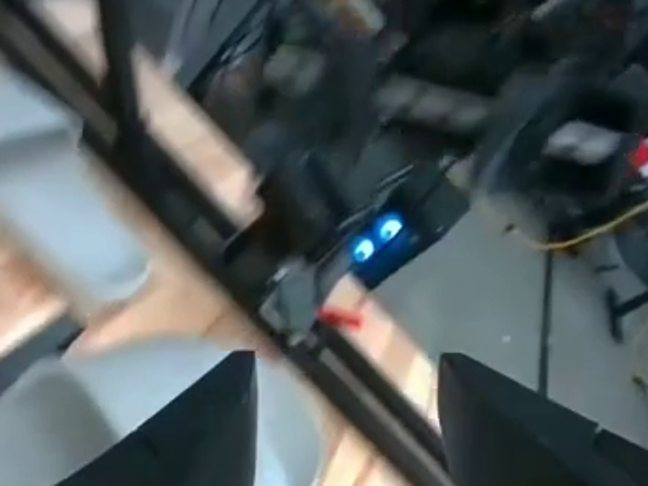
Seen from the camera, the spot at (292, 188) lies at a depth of 0.514 meters.
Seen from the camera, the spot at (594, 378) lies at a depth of 3.498 meters.
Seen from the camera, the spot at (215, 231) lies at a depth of 0.593 meters.
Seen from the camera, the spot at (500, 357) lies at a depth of 2.856 meters.
